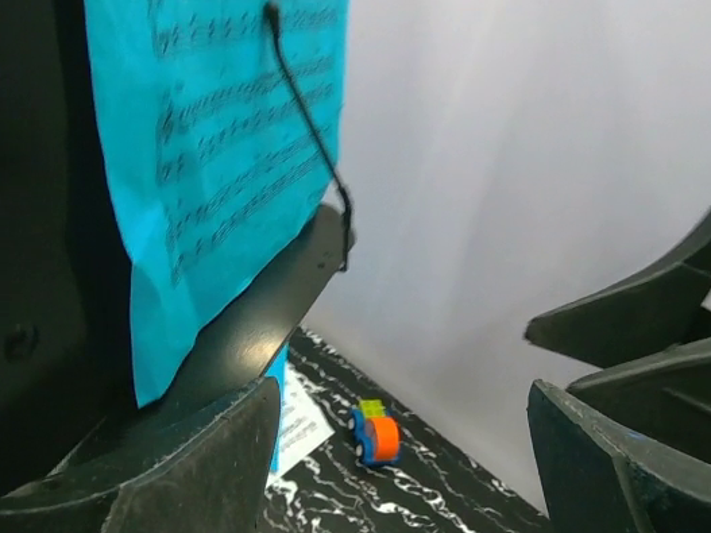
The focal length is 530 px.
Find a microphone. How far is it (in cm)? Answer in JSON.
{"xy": [294, 88], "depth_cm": 21.2}
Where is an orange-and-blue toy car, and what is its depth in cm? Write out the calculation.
Position in the image: (373, 425)
Edges: (365, 399), (384, 464)
Apparent size = √((384 − 365)² + (464 − 399)²) = 68 px
Actual size ≈ 10.3 cm
Depth = focal length × actual size ÷ apparent size = 530 × 10.3 ÷ 68 = 80.3 cm
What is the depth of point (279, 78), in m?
0.221
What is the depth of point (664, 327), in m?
0.265
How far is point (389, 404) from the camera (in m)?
0.869
